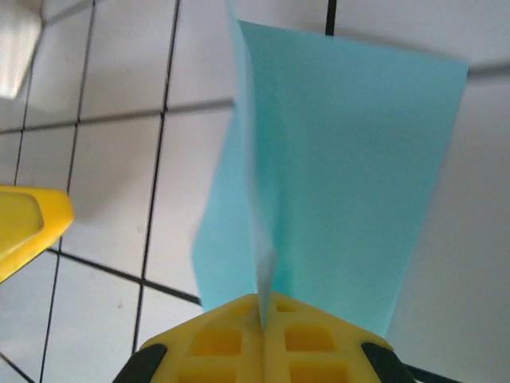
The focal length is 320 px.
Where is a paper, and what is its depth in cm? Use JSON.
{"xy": [337, 141], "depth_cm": 12.5}
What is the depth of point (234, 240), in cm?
14.8
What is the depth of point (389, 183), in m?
0.11
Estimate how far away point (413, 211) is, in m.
0.11
